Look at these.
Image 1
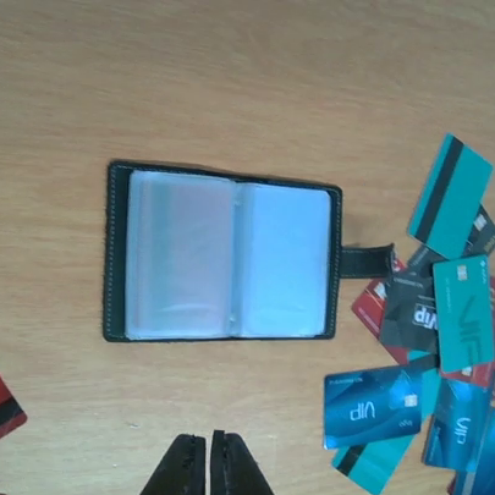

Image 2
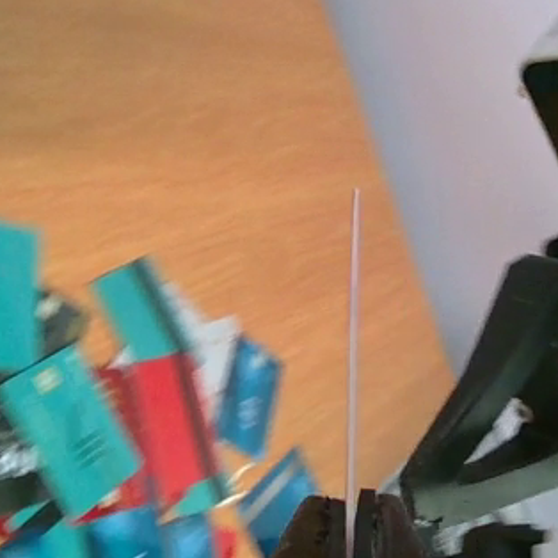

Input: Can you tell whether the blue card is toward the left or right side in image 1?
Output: right
